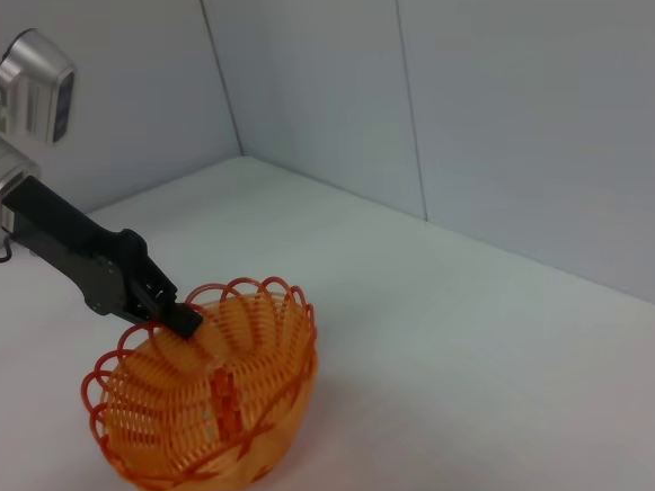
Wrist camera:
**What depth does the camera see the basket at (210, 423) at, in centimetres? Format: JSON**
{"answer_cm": 42.6}

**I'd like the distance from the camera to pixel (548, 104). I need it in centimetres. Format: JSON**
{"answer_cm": 47.4}

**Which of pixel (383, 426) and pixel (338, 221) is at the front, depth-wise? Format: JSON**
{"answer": "pixel (383, 426)"}

